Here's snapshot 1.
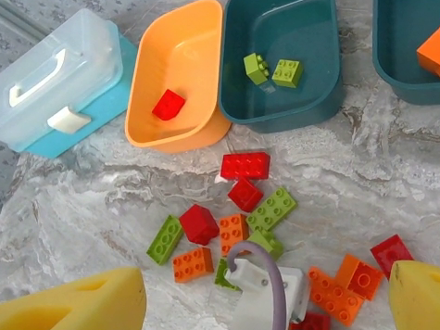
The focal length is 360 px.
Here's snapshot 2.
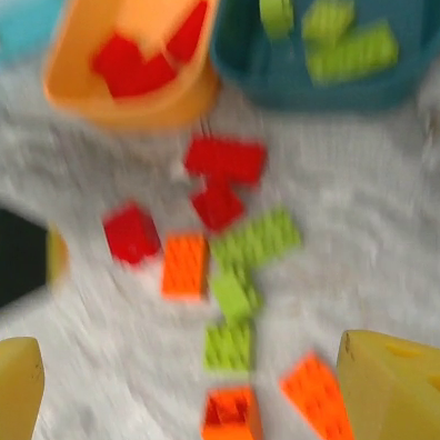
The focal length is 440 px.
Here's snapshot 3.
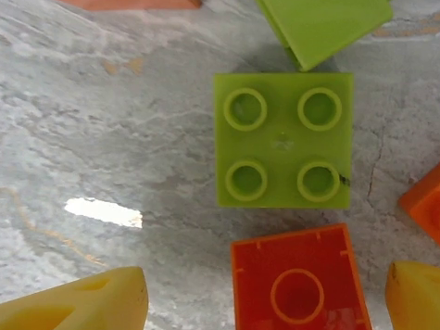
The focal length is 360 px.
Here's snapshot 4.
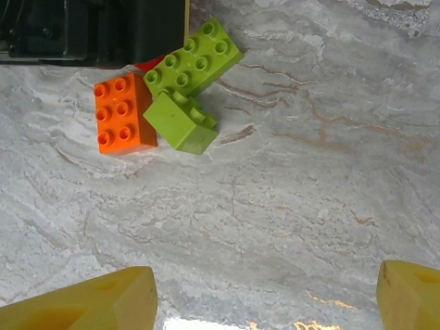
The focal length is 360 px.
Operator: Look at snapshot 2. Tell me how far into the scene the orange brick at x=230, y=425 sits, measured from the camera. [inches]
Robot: 10.6 inches
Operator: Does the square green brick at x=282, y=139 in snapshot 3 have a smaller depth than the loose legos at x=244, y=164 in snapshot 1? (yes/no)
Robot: yes
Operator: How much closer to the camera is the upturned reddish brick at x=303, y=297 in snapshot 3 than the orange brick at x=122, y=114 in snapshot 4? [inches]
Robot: 5.4 inches
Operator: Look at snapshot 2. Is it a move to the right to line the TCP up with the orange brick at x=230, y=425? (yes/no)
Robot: yes
